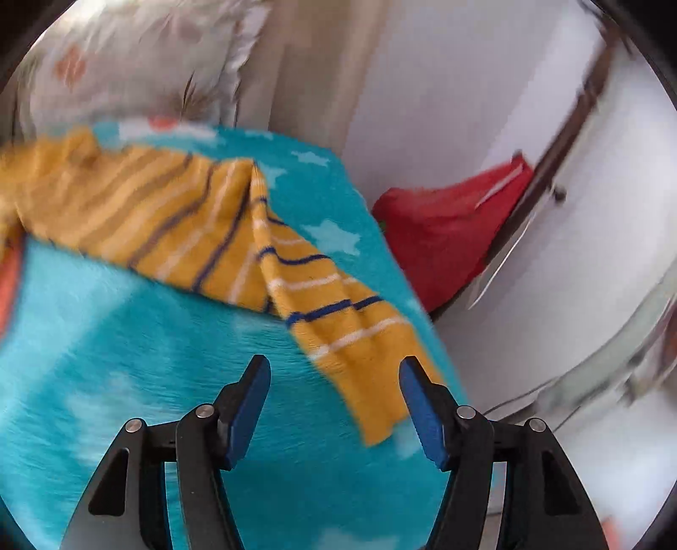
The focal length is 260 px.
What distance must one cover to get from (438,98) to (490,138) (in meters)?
0.157

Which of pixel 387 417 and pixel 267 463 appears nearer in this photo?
pixel 267 463

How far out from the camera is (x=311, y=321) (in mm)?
151

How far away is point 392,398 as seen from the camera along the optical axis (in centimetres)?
15.0

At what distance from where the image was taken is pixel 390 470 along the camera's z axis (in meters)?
0.120

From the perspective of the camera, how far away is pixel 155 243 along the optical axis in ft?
0.451

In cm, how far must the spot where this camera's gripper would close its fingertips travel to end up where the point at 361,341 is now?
3.4

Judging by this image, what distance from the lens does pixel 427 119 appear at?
0.355 m

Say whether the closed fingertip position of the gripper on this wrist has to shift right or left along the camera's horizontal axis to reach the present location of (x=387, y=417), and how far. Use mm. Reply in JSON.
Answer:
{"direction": "right", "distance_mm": 31}

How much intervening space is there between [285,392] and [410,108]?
0.438 meters

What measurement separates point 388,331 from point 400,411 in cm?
5.6

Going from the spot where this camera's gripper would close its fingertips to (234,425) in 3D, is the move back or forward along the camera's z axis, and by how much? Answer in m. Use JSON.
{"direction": "back", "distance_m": 0.063}

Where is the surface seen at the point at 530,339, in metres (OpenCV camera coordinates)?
(0.349, 0.086, 0.363)

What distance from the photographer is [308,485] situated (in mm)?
100

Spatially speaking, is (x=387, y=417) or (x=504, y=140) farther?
(x=504, y=140)

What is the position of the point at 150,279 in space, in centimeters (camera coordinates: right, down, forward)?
(-10.9, -0.7, 12.6)

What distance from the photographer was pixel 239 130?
28.6 centimetres

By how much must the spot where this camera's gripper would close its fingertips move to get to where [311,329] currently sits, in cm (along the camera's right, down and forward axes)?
(-1.4, -1.5, 1.8)

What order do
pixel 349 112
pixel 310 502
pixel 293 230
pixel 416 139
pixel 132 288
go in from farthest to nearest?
pixel 416 139
pixel 349 112
pixel 293 230
pixel 132 288
pixel 310 502

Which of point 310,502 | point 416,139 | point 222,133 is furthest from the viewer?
point 416,139

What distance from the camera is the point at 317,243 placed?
0.709 feet

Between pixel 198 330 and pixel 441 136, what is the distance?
48.1 centimetres

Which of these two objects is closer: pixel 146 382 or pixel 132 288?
pixel 146 382

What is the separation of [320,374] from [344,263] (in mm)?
101

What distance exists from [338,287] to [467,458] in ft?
0.449

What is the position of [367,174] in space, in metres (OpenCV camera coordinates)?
(0.059, -0.208, 0.431)

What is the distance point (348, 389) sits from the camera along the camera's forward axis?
14.1 cm
